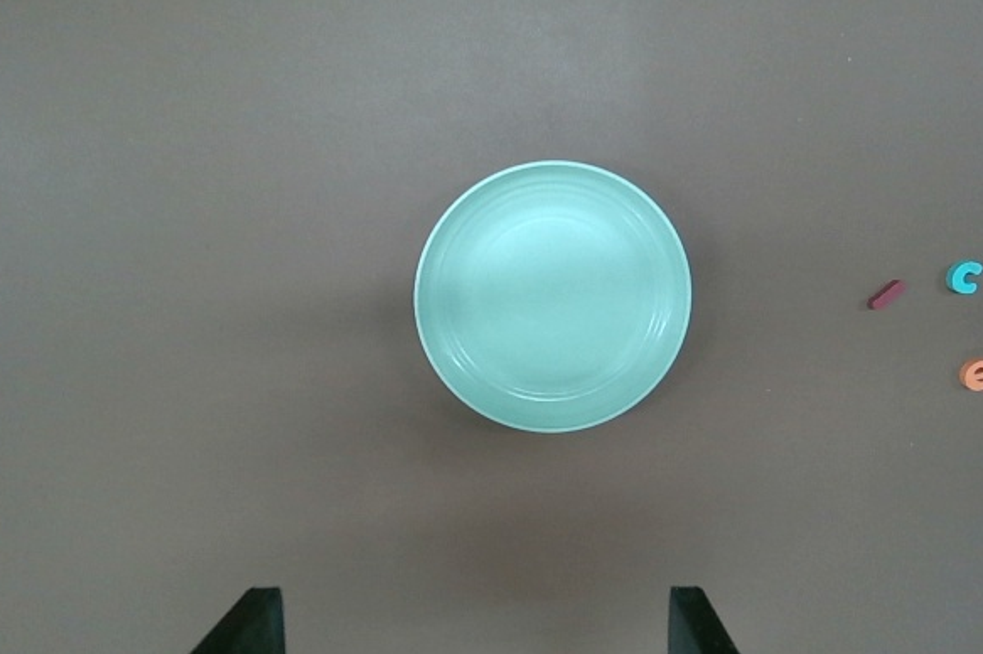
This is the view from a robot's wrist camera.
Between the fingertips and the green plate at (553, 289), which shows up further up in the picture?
the green plate at (553, 289)
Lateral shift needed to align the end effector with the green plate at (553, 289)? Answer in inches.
1.4 inches to the right
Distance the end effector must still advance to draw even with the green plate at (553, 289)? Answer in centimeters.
32.9 centimeters
